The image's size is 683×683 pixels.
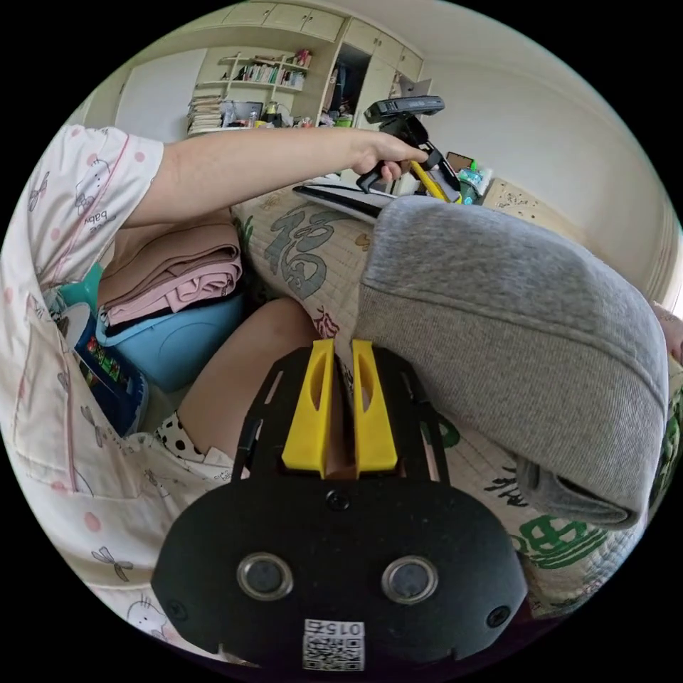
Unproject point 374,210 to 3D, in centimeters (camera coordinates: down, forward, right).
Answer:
(-15.4, 19.6, 4.0)

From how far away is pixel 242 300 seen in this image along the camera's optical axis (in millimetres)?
496

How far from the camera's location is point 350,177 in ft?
7.577

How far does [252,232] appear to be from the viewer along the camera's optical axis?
1.254 feet

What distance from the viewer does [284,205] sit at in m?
0.330

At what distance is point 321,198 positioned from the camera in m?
0.245

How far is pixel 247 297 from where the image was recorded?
50.3cm

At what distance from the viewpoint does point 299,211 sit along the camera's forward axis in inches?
12.00

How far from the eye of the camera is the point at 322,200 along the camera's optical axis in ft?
0.796

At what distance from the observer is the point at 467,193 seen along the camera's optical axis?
1597 mm
